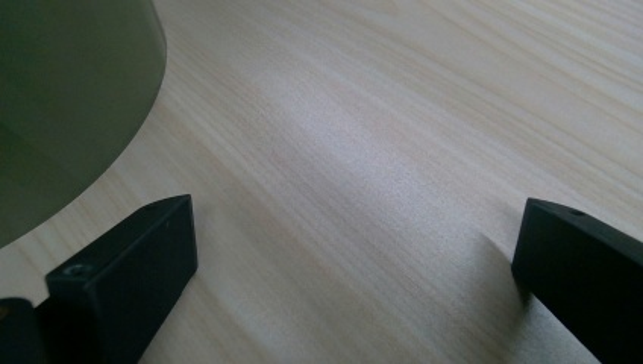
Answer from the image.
the spot at pixel (128, 38) camera distance:
134 mm
camera range to the spot at pixel (20, 179):
118 mm
the spot at pixel (384, 69) observed depth:
168 mm
lens-to-spot at pixel (137, 225) distance:
75 mm
spatial distance the spot at pixel (384, 69) to the spot at pixel (128, 38):
116 mm
the spot at pixel (149, 323) depth:
72 mm
